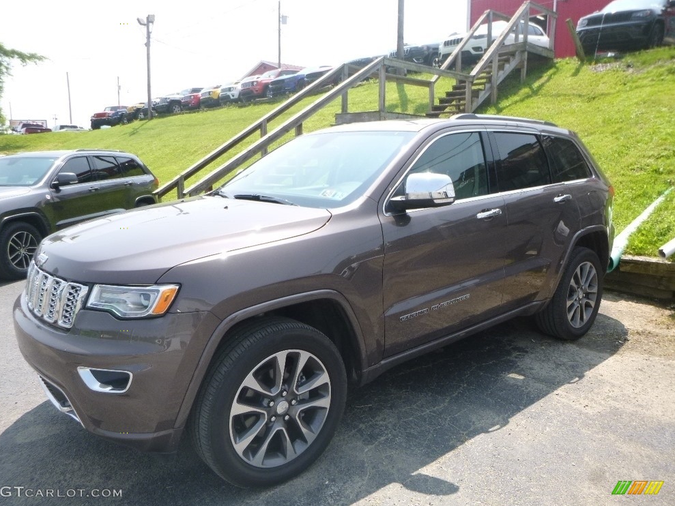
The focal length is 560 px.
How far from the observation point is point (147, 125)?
27.1m

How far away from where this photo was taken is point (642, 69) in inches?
462

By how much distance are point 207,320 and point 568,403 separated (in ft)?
7.98

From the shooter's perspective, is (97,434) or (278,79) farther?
(278,79)

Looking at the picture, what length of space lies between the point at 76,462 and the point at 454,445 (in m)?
2.01

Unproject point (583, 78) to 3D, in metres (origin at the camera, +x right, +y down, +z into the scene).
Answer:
(5.44, -3.88, 12.54)

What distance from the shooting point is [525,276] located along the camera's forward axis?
13.1ft

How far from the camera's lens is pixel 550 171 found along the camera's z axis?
4.40 meters

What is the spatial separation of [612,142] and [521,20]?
741 centimetres

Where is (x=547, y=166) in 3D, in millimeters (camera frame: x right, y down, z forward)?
(1632, -671, 4397)

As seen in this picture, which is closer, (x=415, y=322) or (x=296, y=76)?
(x=415, y=322)

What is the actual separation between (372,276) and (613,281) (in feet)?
13.0

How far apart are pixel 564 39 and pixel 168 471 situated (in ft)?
82.8

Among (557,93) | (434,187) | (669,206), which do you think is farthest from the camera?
(557,93)

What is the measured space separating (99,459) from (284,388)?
3.67 ft

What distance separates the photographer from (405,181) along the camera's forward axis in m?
3.24

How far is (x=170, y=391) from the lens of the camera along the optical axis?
2.37 meters

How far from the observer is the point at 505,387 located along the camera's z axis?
3.80m

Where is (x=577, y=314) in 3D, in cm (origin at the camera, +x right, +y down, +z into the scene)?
(195, 50, 462)

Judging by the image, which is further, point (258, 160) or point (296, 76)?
point (296, 76)

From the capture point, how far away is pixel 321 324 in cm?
307

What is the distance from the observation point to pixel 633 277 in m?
5.71

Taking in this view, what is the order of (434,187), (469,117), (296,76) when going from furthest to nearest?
1. (296,76)
2. (469,117)
3. (434,187)
